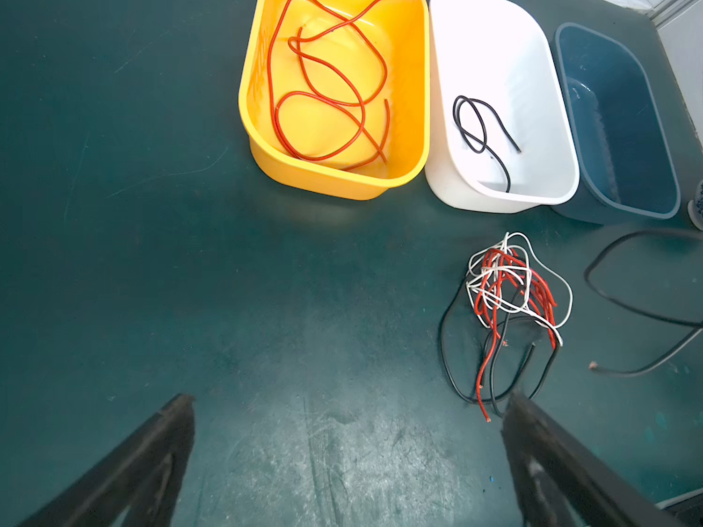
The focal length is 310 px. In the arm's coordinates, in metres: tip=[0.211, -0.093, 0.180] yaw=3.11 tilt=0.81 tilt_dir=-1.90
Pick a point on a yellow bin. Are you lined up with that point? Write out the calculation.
Yellow bin: at (394, 25)
Going straight down, the gripper lands at: (277, 369)
Gap right in the picture ≈ 0.108 m
Gap up in the picture ≈ 0.347 m
Picture right, in the arm's axes = (cos(yaw), sin(yaw)) = (cos(3.11), sin(3.11)) = (-1.000, 0.032)
Picture up, in the arm's axes = (-sin(yaw), cos(yaw)) = (-0.032, -1.000)
Move = gap right × picture right + gap up × picture up = 0.108 × (-1.000, 0.032) + 0.347 × (-0.032, -1.000) = (-0.119, -0.344) m
New position = tip + move = (0.211, -0.093) + (-0.119, -0.344) = (0.092, -0.437) m
Length of the move = √((-0.119)² + (-0.344)²) = 0.364 m
Lined up (within 0.02 m)? 0.364 ≥ 0.02, so no
